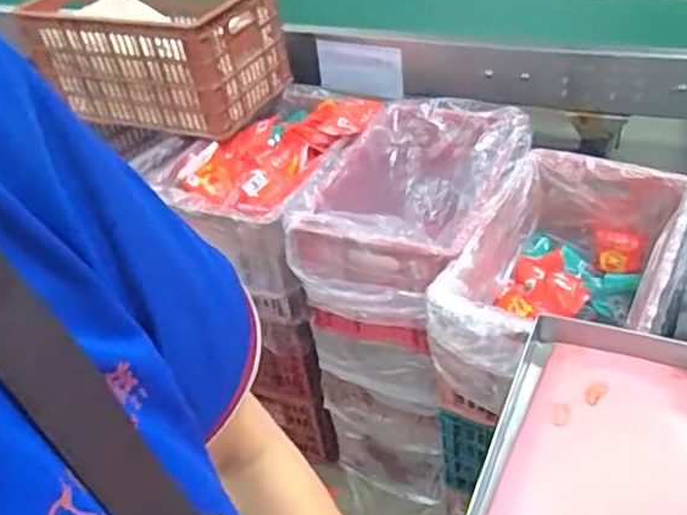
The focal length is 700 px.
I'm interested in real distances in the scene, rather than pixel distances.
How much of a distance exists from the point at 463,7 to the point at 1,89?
5.717 feet

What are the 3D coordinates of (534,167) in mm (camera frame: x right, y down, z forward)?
(363, -170, 1282)

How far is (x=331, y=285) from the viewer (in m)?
1.20

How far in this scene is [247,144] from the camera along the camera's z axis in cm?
151.2

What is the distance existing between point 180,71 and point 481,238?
0.72m

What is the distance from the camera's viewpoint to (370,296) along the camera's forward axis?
1187mm

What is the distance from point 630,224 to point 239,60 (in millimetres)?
875

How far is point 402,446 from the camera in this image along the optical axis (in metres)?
1.50

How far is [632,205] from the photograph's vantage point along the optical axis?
1243mm

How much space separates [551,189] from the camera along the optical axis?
1.29 m

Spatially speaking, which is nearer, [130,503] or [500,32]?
[130,503]

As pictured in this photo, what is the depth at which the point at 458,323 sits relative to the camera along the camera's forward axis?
1.00 metres

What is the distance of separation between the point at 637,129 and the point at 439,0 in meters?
1.24

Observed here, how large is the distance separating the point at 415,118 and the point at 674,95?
534 mm

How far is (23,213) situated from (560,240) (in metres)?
1.25

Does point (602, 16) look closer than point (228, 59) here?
No

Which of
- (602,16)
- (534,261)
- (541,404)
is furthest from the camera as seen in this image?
(602,16)

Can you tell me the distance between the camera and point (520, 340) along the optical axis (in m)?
0.95

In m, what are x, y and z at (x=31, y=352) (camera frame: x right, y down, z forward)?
(-0.092, 0.028, 0.217)

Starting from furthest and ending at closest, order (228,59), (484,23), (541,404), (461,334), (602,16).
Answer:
1. (484,23)
2. (602,16)
3. (228,59)
4. (461,334)
5. (541,404)

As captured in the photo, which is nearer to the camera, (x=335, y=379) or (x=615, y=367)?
(x=615, y=367)

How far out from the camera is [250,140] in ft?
4.99

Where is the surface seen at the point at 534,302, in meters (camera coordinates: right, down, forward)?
(0.343, 0.080, 1.212)
